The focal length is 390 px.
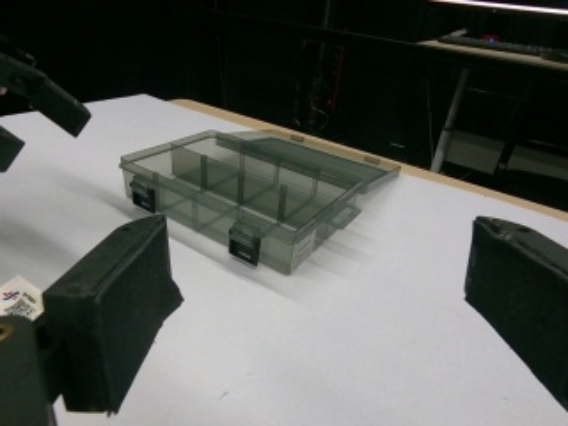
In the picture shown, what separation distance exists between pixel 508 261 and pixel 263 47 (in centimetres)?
199.0

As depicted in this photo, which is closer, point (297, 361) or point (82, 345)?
point (82, 345)

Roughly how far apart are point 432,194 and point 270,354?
0.999ft

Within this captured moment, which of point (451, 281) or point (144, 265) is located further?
point (451, 281)

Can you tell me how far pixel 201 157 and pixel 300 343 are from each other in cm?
22.2

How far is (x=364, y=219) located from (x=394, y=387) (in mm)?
191

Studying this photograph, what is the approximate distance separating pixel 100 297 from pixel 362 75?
6.697 ft

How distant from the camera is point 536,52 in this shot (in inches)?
46.10

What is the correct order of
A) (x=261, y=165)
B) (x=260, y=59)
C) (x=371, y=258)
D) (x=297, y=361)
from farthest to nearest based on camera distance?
(x=260, y=59)
(x=261, y=165)
(x=371, y=258)
(x=297, y=361)

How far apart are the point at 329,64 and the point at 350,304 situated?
1.873 meters

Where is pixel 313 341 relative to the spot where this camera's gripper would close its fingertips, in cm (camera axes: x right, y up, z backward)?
(1.0, -7.6, -13.4)

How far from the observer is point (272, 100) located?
1991mm

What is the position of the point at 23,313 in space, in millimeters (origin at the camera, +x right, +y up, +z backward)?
(-162, -62, -239)

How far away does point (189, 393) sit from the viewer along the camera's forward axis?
207 mm

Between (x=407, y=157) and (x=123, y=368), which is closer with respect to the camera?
(x=123, y=368)

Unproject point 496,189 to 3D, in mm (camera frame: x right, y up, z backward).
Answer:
(571, 65, -1032)

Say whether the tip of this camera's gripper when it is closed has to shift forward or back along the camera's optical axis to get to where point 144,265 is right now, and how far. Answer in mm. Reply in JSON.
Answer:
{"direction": "back", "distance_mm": 31}

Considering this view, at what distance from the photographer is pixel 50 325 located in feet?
0.212

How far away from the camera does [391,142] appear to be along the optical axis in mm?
2003

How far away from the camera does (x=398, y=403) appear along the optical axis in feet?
0.699

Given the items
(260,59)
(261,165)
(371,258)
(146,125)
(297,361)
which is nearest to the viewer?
(297,361)

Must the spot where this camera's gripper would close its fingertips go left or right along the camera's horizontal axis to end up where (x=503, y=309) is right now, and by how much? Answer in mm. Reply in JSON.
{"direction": "right", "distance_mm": 40}

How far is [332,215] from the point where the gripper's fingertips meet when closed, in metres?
0.208

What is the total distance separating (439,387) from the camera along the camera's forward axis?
0.737ft

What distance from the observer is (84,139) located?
0.496 metres

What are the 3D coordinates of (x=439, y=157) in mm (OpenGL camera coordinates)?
(678, 244, -1679)

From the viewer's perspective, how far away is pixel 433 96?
71.97 inches
